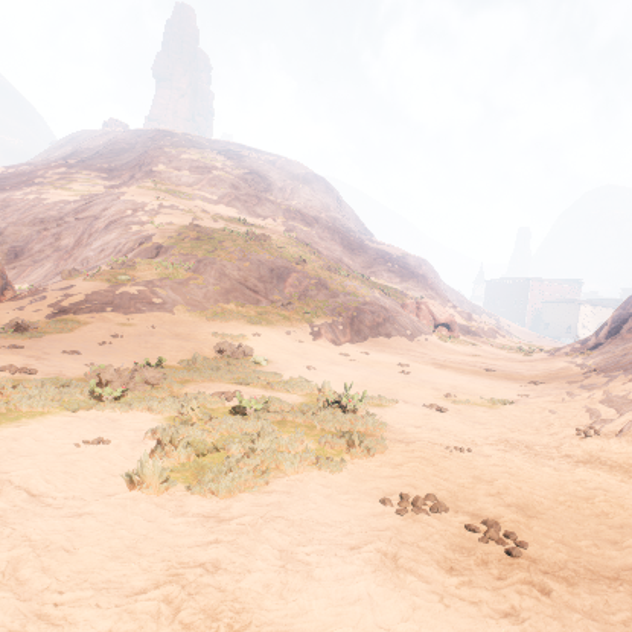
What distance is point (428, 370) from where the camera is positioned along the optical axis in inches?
784

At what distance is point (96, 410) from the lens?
9.22 metres

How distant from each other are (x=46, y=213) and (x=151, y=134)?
1353 inches

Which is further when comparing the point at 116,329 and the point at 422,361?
the point at 422,361

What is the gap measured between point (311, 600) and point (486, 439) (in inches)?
263

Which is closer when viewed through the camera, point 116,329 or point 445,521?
point 445,521

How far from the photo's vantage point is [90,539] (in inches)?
186

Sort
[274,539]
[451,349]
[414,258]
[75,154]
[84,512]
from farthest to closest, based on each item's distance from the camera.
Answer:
[75,154], [414,258], [451,349], [84,512], [274,539]

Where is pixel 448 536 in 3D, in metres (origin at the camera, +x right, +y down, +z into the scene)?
(1.46, 2.42, 5.17)

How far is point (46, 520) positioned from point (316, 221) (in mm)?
56869

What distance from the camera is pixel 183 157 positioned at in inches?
2489

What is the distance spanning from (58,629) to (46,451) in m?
3.92

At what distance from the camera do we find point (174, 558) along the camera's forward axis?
4.48 metres

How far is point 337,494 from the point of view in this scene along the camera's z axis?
614 cm

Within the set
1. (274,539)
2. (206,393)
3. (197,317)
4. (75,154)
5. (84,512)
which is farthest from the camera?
(75,154)

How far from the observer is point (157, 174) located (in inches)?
2238

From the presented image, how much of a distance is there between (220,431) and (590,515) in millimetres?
5745

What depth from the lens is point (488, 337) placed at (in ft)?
164

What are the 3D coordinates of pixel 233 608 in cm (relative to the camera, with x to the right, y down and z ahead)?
(-60, 222, 380)

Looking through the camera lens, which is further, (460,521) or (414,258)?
(414,258)

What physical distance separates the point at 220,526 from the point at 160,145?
69863 millimetres

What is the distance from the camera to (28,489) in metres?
5.73

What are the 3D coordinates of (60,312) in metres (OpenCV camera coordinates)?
(-9.86, -0.11, 20.66)
